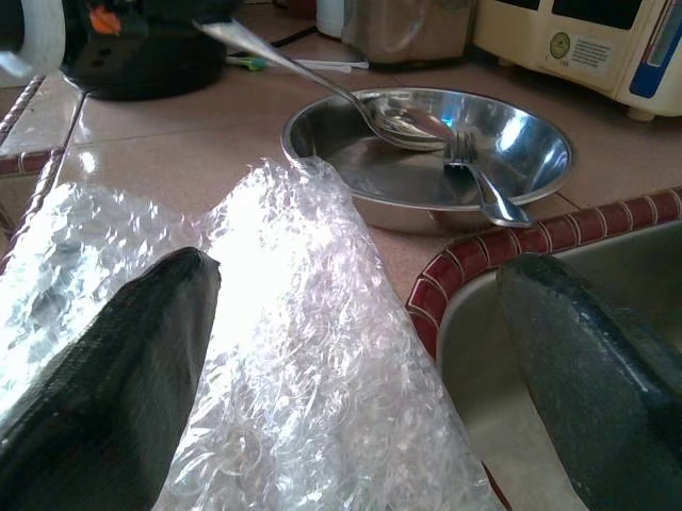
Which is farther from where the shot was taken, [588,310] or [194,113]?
[194,113]

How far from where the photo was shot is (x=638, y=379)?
5.8cm

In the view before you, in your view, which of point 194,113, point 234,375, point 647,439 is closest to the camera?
point 647,439

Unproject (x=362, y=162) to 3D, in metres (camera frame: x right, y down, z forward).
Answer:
(0.016, -0.059, 0.285)

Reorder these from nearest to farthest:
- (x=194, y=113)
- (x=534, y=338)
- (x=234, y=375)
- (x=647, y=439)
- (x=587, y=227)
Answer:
(x=647, y=439) < (x=534, y=338) < (x=234, y=375) < (x=587, y=227) < (x=194, y=113)

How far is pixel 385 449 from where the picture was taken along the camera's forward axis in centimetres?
9.4

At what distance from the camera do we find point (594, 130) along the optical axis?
0.322 metres

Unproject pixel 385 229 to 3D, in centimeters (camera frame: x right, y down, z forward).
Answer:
(2.5, -1.1, 22.6)

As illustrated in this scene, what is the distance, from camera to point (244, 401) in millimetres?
103

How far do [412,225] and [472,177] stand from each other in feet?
0.250

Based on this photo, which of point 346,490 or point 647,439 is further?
point 346,490

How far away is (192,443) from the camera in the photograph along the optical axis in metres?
0.094

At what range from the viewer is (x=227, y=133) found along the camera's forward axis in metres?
0.328

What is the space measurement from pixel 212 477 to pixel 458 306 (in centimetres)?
14.5

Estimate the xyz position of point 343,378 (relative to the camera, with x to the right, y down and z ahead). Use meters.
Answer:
(0.001, 0.032, 0.105)

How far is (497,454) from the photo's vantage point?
0.285 metres

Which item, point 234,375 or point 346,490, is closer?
point 346,490

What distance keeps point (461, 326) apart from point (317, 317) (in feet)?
0.394

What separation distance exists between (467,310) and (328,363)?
0.124 metres

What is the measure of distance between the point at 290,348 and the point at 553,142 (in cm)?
20.4

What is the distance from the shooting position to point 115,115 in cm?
36.4

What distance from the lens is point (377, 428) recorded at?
0.097 metres

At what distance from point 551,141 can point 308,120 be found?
14.8 cm
